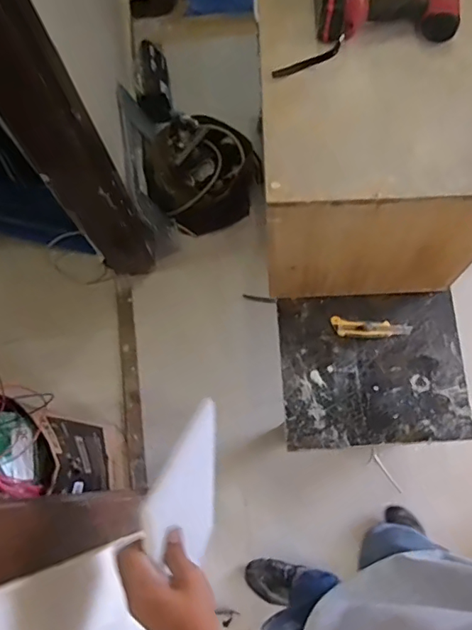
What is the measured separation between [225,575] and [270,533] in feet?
0.552

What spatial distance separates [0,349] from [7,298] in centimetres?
19.2

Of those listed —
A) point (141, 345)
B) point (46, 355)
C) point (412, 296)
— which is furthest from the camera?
point (46, 355)

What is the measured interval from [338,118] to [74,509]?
693mm

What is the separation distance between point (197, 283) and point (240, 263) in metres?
0.157

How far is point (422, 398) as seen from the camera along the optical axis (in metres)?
1.025

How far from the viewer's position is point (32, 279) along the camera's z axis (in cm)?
195.0

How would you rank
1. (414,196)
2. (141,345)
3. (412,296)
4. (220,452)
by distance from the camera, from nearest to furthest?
(414,196), (412,296), (220,452), (141,345)

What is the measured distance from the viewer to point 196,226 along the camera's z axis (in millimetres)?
1678

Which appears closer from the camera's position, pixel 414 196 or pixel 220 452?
pixel 414 196

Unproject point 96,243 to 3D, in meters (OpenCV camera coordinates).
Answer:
(-0.386, -0.194, 1.440)

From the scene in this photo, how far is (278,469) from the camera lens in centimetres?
145.7

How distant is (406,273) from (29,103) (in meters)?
0.773

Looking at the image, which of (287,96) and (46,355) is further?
(46,355)

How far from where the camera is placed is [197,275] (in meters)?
1.660

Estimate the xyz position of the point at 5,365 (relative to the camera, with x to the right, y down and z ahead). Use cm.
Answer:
(-85.2, 19.2, 190.3)

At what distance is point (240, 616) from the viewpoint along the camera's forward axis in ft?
4.232

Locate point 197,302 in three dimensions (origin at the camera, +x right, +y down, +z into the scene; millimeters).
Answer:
(-123, -37, 1652)

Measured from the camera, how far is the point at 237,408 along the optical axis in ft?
5.093

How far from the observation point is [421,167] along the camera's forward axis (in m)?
0.750

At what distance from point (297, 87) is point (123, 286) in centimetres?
99.7

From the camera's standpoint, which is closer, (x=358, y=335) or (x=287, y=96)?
(x=287, y=96)

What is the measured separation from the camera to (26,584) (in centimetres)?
56.0
